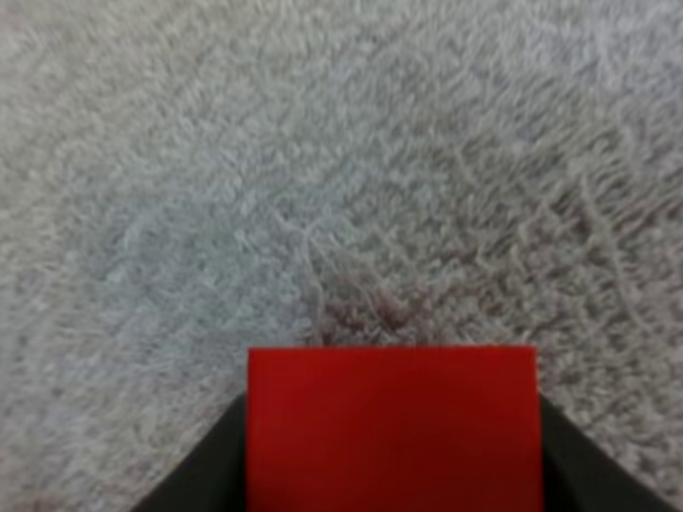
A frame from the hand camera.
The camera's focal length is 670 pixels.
distance from camera to the spot at [653, 249]? Give it in centimeters.
13.5
Find the real distance, not the image one, between the red cube at [391, 431] and the spot at [40, 351]. Give it in centimeters.
8.4
What's the depth of the spot at [307, 189] in this frame? Give it in centimeters.
14.0
Estimate the extra distance from the camera to the spot at [34, 313] compared with the red cube at [391, 431]. Give it in centimeters.
4.9
Between the spot at [595, 122] and the spot at [416, 449], what's closest to the camera?
spot at [416, 449]
